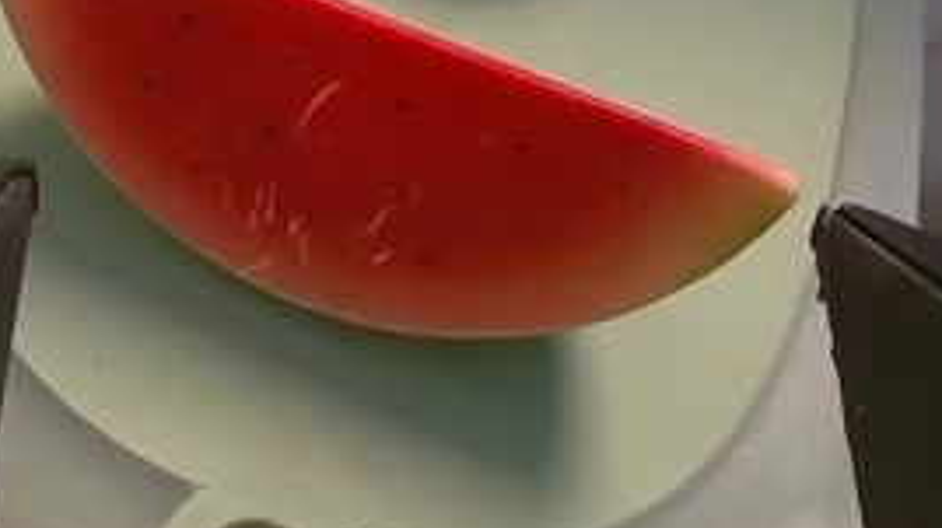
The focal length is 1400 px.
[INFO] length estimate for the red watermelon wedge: 0.10 meters
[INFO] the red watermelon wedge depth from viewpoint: 0.19 meters
